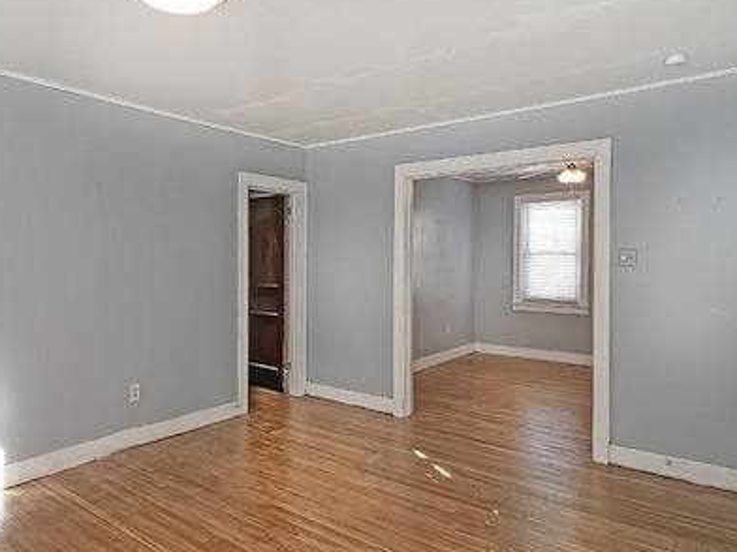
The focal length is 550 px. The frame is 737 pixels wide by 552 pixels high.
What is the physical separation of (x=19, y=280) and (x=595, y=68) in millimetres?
3728

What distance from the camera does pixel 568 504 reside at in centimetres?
337

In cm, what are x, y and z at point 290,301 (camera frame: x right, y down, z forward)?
(-81, 25, 549)

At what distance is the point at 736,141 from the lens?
361 centimetres

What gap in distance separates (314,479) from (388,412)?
159 centimetres

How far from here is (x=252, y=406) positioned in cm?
510

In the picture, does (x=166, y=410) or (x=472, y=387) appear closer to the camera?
(x=166, y=410)

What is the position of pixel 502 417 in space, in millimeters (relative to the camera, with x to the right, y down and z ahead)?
(1143, 1239, 5083)

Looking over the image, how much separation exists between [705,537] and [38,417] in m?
3.83

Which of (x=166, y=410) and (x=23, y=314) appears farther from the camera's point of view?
(x=166, y=410)

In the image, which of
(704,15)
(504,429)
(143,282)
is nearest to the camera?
(704,15)

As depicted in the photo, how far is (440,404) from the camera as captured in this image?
5441mm

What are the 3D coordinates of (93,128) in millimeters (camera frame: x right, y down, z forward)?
(-1921, -1026, 3614)

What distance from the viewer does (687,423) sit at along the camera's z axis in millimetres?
3793

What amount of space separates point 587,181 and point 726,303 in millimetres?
3968

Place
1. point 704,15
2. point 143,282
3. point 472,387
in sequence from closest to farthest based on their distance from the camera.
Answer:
1. point 704,15
2. point 143,282
3. point 472,387

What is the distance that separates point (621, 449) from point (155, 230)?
363 centimetres

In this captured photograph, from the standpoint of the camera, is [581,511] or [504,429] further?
[504,429]

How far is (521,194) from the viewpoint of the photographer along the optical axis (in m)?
7.87

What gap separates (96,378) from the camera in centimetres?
370

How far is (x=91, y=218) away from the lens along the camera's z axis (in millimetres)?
3617

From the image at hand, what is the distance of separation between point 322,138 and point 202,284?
1.77m

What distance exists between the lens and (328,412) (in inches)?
197
